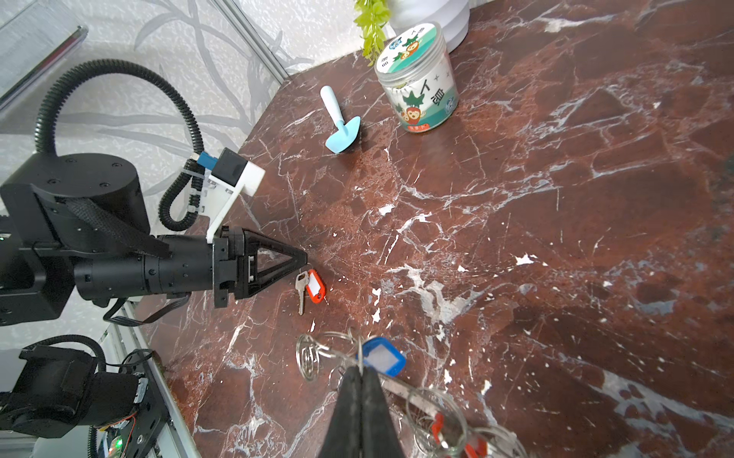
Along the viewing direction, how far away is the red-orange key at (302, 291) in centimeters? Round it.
33 centimeters
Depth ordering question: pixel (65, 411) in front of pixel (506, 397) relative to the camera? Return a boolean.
false
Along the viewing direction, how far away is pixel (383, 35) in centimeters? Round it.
32 centimeters
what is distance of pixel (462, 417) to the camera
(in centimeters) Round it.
19 centimeters
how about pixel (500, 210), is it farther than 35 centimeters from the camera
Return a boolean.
false
